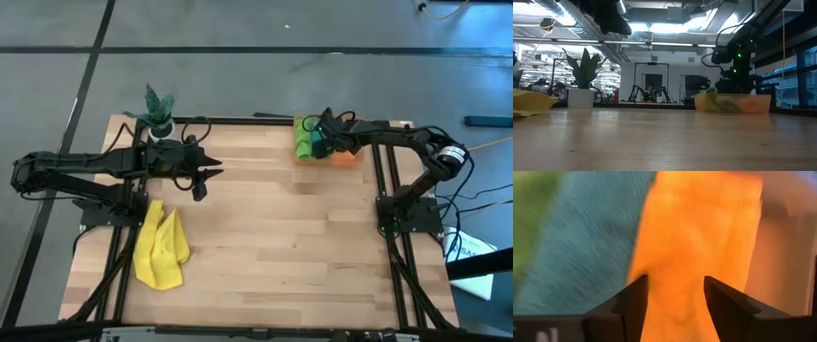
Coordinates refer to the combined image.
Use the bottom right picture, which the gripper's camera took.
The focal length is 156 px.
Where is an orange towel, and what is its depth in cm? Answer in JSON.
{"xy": [676, 313], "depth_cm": 9.7}
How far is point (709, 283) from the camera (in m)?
0.092
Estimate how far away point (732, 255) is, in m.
0.107
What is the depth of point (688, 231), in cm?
10.4
